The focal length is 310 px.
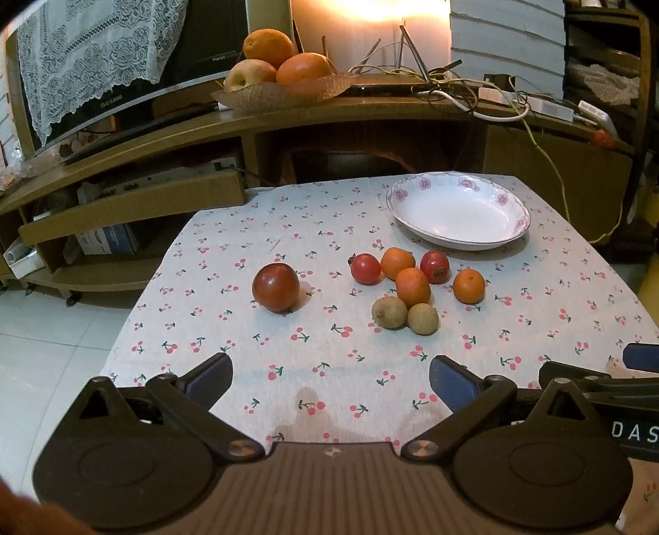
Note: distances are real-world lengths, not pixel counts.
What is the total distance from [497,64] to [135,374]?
39.57 inches

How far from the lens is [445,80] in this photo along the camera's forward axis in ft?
1.686

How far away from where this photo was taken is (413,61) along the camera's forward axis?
2.141 feet

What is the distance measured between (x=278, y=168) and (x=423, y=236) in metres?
0.319

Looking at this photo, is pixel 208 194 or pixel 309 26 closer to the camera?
pixel 208 194

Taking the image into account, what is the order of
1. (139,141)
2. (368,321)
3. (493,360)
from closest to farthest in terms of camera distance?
1. (493,360)
2. (368,321)
3. (139,141)

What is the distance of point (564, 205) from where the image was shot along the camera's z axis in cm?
49.3

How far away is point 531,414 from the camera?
0.209 feet

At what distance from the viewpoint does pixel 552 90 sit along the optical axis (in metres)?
0.602

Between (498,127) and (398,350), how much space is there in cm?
45.0

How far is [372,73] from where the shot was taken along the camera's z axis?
61.0 cm

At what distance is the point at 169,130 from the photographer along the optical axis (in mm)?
463

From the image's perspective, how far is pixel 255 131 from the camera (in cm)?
43.3

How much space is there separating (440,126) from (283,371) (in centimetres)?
60.2

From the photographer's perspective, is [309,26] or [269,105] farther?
[309,26]

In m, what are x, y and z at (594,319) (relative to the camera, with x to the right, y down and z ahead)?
(0.263, 0.035, 0.221)

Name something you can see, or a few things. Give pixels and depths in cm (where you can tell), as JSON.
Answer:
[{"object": "larger dark red fruit", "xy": [275, 287], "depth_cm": 26.2}, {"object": "white floral plate", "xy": [457, 213], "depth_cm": 37.4}, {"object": "cherry-print tablecloth", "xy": [329, 350], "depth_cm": 24.4}, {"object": "wooden TV stand", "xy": [288, 119], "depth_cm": 40.3}, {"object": "lace cloth", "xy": [91, 50]}]

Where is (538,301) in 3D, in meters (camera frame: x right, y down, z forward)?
(0.207, 0.016, 0.254)
